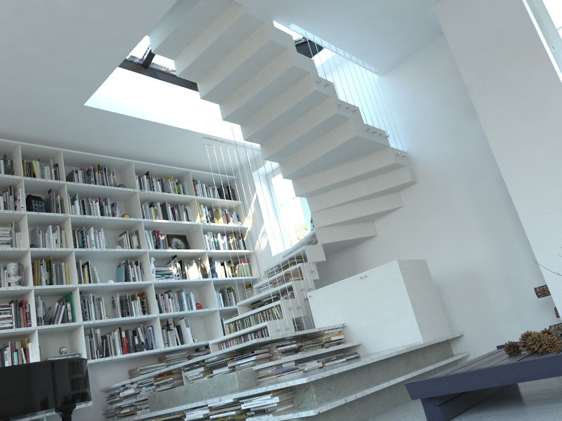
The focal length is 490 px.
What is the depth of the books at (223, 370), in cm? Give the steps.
Opposite edges: (212, 372), (234, 368)
Real size ≈ 17.0 cm
Apparent size = sqrt((234 - 212)^2 + (372 - 368)^2) = 22 px
Distance from the camera = focal length * real size / apparent size = 490 * 17.0 / 22 = 378.6 cm
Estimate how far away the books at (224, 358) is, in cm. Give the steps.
Opposite edges: (204, 361), (239, 354)
Real size ≈ 27.9 cm
Apparent size = sqrt((239 - 204)^2 + (361 - 354)^2) = 36 px
Distance from the camera = focal length * real size / apparent size = 490 * 27.9 / 36 = 379.8 cm
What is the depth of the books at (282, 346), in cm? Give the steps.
Opposite edges: (267, 348), (297, 343)
Real size ≈ 23.0 cm
Apparent size = sqrt((297 - 267)^2 + (348 - 343)^2) = 30 px
Distance from the camera = focal length * real size / apparent size = 490 * 23.0 / 30 = 375.7 cm
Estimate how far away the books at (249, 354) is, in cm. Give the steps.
Opposite edges: (233, 357), (268, 352)
Real size ≈ 26.7 cm
Apparent size = sqrt((268 - 233)^2 + (357 - 352)^2) = 35 px
Distance from the camera = focal length * real size / apparent size = 490 * 26.7 / 35 = 373.8 cm
